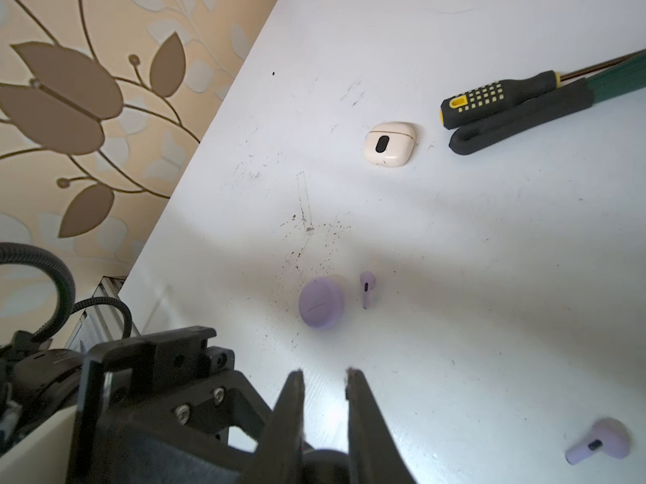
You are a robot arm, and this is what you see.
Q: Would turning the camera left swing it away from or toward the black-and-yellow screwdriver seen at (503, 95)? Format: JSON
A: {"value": "away from"}
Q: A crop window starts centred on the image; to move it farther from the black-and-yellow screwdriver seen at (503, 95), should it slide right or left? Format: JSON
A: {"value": "left"}
